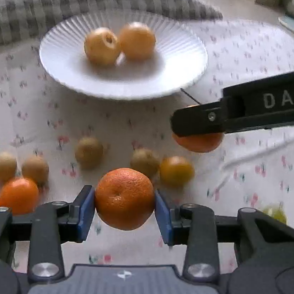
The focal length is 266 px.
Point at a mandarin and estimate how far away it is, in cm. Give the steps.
Position in the image: (124, 198)
Edge pixels: (124, 167), (124, 230)
Apparent size = 230 - 167 = 63 px
Physical size ≈ 3.3 cm
Depth = focal length · physical size / apparent size = 266 · 3.3 / 63 = 13.9 cm
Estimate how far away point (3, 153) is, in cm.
23.7
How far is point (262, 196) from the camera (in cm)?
23.8
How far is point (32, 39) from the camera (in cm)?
39.8
